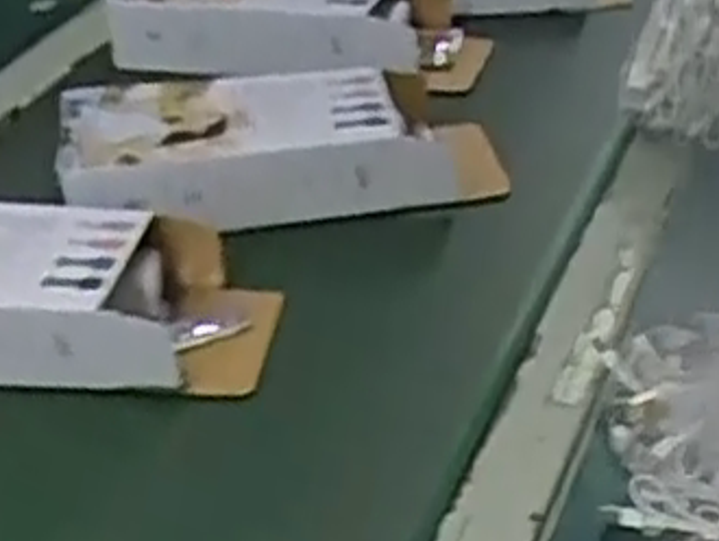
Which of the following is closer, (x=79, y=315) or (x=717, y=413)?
(x=717, y=413)

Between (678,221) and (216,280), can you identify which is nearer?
(216,280)

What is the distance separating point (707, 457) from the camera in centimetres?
56.2

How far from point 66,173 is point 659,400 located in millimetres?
357

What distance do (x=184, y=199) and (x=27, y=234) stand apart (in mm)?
112

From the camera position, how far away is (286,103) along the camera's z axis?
2.636ft

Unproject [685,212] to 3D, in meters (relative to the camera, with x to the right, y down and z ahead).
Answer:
(0.191, -0.033, 0.832)

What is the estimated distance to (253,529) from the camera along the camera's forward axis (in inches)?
27.99

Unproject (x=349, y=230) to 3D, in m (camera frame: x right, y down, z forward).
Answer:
(-0.006, -0.023, 0.796)

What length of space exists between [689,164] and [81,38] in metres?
0.428

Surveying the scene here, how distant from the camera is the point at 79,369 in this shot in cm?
66.4

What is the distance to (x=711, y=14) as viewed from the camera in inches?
31.06

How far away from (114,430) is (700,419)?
28.2 cm

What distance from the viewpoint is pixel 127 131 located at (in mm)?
786

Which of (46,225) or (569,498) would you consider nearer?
(569,498)

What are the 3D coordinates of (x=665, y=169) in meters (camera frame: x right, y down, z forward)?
(0.180, -0.059, 0.835)

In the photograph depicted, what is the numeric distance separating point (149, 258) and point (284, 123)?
125 mm

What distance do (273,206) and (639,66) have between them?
23.4cm

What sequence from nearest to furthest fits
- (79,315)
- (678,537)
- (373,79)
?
(678,537), (79,315), (373,79)

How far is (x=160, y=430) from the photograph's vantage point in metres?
0.678

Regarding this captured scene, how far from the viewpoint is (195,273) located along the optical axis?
2.425 feet

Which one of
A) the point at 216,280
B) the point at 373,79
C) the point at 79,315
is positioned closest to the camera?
the point at 79,315

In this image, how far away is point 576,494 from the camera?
587mm
